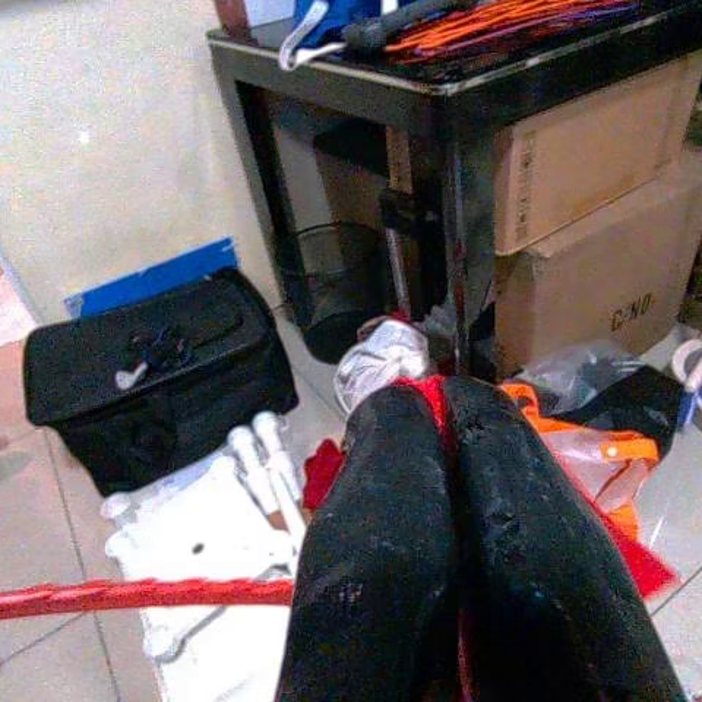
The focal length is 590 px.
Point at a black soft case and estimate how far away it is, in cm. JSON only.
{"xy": [160, 372], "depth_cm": 106.7}
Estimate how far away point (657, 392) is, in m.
1.002
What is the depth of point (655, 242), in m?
1.017
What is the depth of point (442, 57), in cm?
73.4
